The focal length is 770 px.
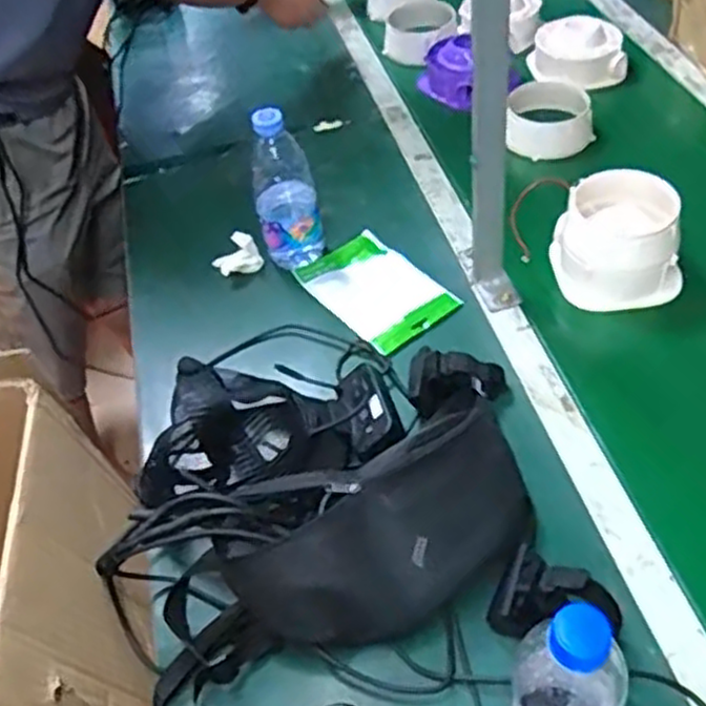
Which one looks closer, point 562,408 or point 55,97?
point 562,408

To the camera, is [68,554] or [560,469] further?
[560,469]

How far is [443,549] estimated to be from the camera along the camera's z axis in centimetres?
61.7

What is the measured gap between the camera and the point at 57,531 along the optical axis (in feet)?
2.01

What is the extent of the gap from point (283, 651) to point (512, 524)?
0.703 ft

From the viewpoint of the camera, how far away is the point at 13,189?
104.6 cm

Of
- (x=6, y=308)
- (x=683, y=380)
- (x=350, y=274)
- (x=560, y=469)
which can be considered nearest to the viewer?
(x=560, y=469)

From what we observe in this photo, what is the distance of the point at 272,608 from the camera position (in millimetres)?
581

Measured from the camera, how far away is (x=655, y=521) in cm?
80.8

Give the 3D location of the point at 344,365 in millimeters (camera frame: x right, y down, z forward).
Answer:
(-9, 13, 819)

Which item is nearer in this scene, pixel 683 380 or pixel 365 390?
pixel 365 390

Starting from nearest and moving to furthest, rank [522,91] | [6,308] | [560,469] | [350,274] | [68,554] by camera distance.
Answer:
[68,554], [560,469], [350,274], [522,91], [6,308]

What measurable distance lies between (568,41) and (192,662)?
96.9 cm

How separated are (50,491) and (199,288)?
37.2cm

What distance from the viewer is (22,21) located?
3.113 feet

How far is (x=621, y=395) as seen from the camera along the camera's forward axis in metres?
0.88

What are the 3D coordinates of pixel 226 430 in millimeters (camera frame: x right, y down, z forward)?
(-123, 75, 750)

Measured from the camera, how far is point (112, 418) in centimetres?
170.7

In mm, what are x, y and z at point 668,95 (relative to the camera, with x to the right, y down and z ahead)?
(497, -406, 1187)

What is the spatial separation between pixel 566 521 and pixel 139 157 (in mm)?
796

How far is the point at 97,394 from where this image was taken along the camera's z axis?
169.8 centimetres

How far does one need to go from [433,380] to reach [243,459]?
0.661 feet

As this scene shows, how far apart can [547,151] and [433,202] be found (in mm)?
177
